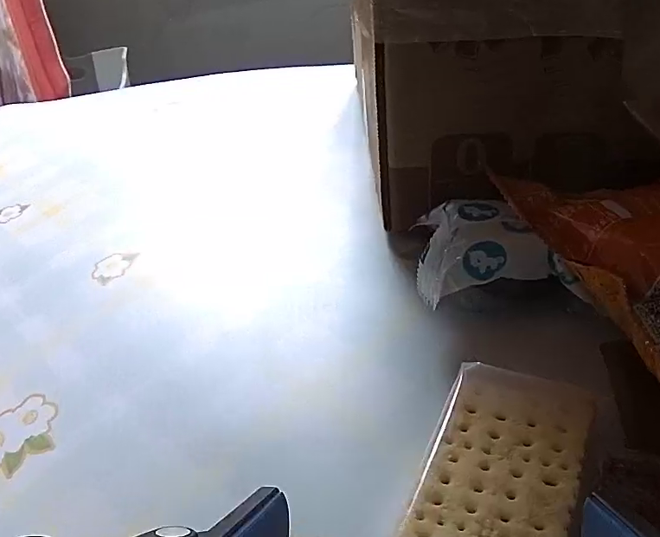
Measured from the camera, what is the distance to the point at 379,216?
31.5 centimetres

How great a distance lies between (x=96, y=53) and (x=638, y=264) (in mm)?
1084

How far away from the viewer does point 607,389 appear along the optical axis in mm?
216

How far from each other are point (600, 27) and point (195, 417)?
0.215 metres

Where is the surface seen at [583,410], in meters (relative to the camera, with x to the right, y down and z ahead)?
(0.078, 0.044, 0.187)

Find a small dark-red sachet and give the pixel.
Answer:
(653, 500)

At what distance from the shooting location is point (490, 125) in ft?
0.853

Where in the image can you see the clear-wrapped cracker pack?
[489,508]

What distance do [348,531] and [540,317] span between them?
4.65 inches

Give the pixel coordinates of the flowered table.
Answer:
(56,283)

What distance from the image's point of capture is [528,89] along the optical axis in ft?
0.820

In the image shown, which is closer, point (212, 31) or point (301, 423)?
point (301, 423)

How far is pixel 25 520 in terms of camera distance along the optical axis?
0.645 feet

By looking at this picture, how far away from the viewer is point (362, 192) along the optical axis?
1.096ft

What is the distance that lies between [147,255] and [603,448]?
22.3 centimetres

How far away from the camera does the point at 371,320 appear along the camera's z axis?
258 mm

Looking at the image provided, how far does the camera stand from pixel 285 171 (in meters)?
0.359

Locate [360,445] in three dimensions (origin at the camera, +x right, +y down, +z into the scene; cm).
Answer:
(0.9, 5.8, 21.0)

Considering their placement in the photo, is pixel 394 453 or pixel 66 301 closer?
pixel 394 453

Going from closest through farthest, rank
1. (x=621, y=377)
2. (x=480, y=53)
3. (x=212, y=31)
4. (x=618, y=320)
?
1. (x=618, y=320)
2. (x=621, y=377)
3. (x=480, y=53)
4. (x=212, y=31)
